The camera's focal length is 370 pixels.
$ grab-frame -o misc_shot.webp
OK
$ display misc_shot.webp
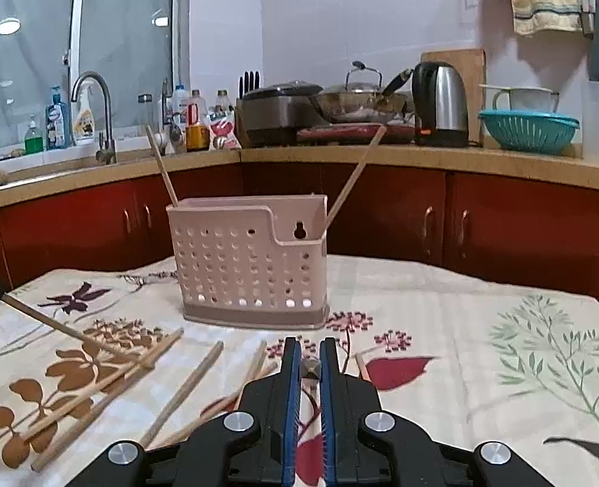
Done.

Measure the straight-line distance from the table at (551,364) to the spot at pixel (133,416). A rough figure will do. 41 cm
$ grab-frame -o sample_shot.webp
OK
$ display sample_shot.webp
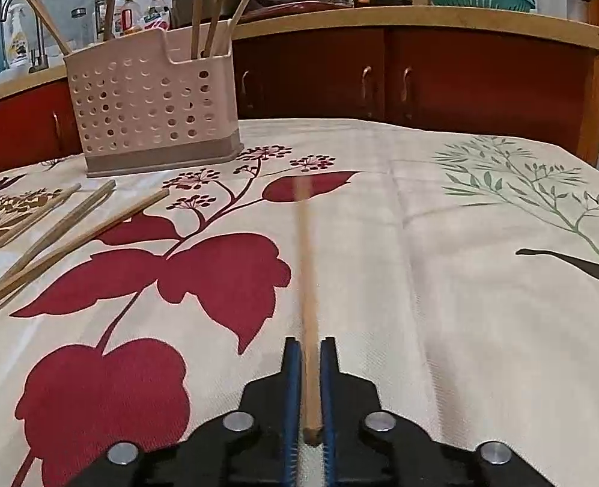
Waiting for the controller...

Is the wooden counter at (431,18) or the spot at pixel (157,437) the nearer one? the spot at pixel (157,437)
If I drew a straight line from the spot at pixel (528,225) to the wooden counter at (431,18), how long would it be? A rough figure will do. 50 cm
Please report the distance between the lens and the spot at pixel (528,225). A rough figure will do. 21 cm
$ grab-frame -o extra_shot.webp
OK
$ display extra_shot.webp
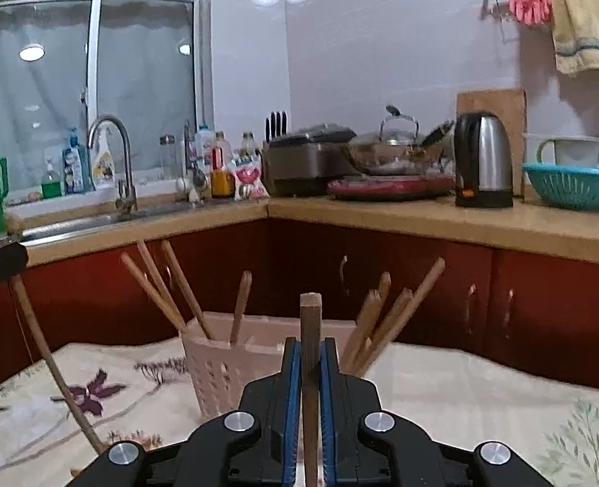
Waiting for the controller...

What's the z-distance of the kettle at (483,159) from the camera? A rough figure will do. 75 cm
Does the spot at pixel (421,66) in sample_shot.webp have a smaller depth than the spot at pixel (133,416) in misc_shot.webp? no
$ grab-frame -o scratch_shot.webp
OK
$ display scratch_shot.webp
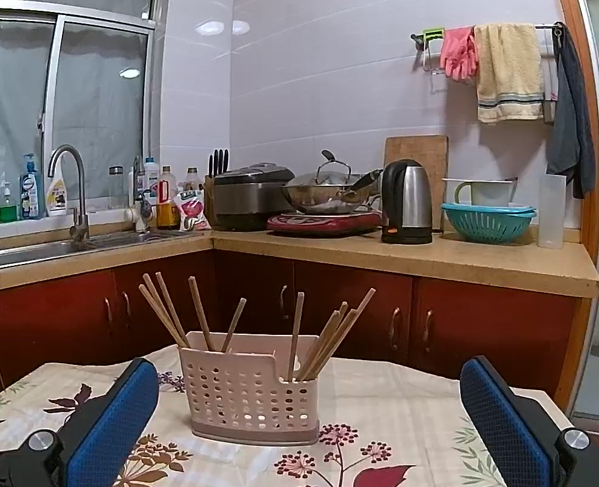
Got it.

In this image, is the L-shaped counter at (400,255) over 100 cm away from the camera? no
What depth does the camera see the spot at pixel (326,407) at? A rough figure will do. 55 cm
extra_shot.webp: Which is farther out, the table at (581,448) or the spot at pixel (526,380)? the spot at pixel (526,380)
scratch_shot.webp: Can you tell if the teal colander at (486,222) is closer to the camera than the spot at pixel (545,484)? no
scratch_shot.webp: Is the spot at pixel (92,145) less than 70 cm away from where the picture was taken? no
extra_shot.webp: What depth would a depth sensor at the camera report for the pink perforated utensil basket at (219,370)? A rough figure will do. 35 cm
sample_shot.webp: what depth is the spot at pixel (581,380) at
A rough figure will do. 10 cm
